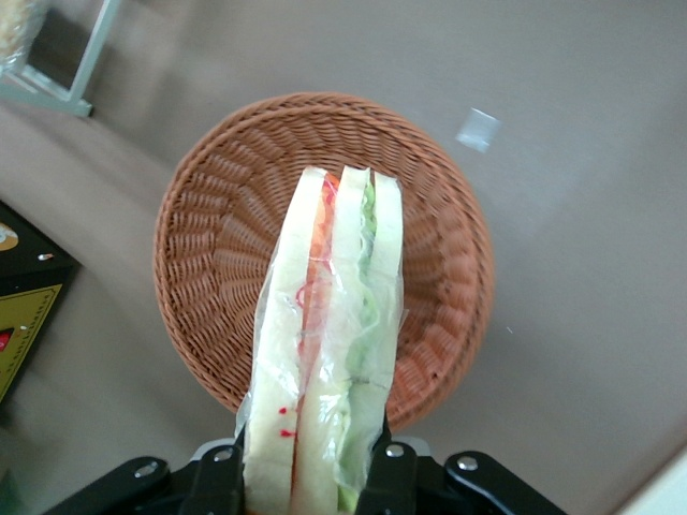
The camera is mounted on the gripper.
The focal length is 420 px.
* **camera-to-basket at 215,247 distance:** 41.0 cm
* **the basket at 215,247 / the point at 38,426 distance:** 34.4 cm
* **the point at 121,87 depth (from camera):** 42.3 cm
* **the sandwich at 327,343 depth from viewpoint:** 13.6 cm
